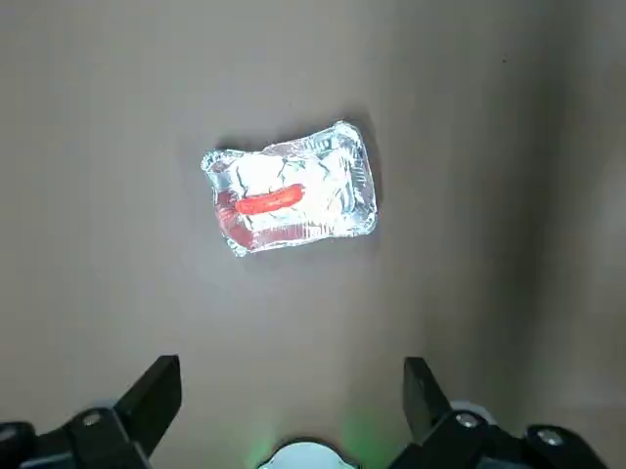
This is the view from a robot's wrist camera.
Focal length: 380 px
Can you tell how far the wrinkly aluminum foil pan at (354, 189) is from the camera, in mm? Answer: I'd say 554 mm.
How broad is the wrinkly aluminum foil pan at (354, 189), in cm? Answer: I'd put it at 14.7 cm.
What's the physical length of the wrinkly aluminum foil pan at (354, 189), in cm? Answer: Looks like 22.7 cm.
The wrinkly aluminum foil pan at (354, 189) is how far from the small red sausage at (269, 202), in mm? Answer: Around 127 mm, point to point.
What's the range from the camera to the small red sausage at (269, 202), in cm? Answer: Around 56.4 cm.
